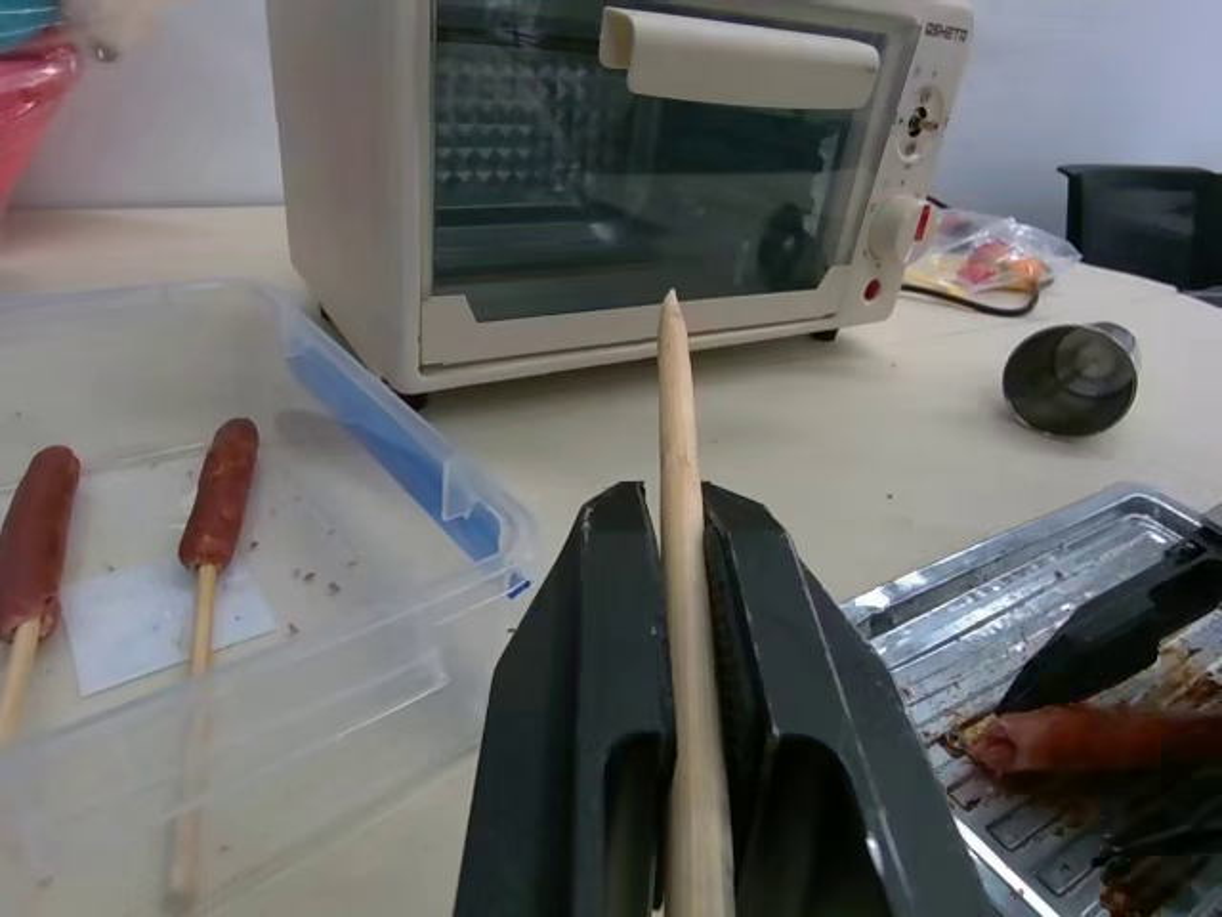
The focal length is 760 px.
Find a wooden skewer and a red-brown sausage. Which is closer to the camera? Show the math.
Wooden skewer: pixel (701, 841), depth ~ 6.0 cm
Red-brown sausage: pixel (214, 526), depth ~ 24.2 cm
Comparison: 6.0 < 24.2
Answer: wooden skewer
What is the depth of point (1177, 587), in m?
0.223
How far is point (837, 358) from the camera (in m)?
0.494
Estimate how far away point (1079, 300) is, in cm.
67.8
